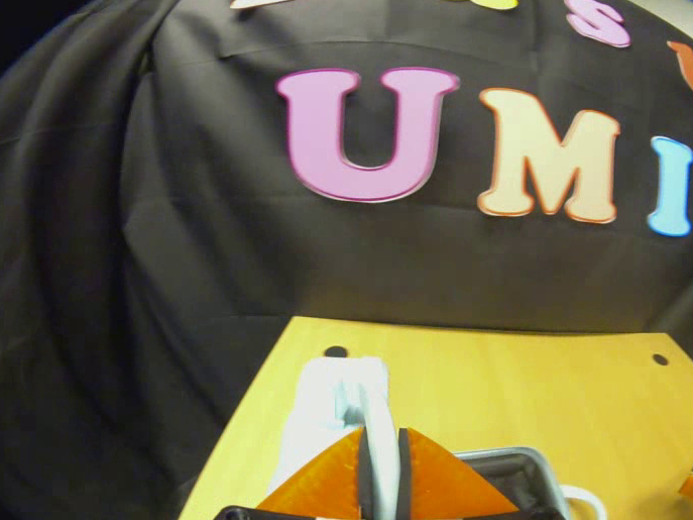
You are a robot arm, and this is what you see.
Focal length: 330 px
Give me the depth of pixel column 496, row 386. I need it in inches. 22
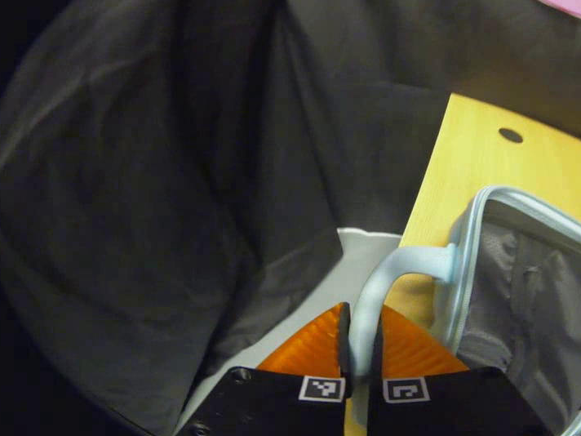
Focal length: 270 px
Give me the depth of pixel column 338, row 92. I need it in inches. 21
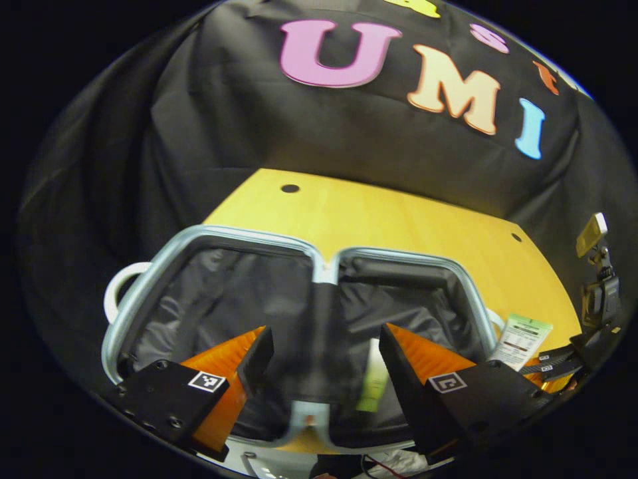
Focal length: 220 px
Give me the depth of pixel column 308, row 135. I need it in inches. 22
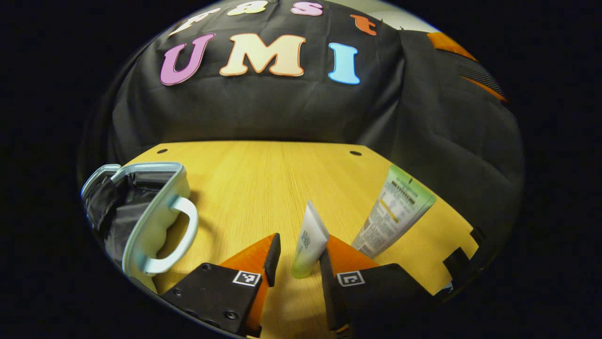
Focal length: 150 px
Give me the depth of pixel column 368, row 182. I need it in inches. 15
